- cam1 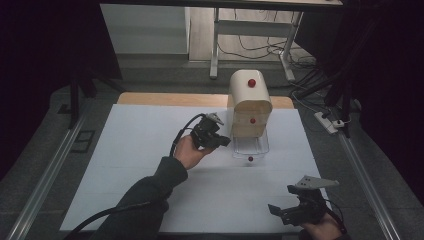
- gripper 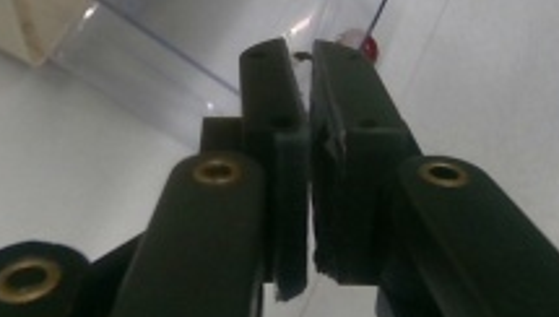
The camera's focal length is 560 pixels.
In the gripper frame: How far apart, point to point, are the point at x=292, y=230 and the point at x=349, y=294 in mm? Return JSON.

{"result_mm": 128}

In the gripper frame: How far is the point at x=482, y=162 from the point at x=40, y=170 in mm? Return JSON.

{"result_mm": 180}

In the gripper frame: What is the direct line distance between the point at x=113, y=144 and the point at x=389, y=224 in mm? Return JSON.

{"result_mm": 152}

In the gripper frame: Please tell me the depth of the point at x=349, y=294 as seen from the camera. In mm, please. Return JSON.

{"result_mm": 210}

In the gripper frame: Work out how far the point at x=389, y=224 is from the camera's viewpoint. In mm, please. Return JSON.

{"result_mm": 86}

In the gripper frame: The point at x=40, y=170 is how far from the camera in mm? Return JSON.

{"result_mm": 205}

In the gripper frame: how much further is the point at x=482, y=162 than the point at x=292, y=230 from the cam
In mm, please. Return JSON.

{"result_mm": 154}

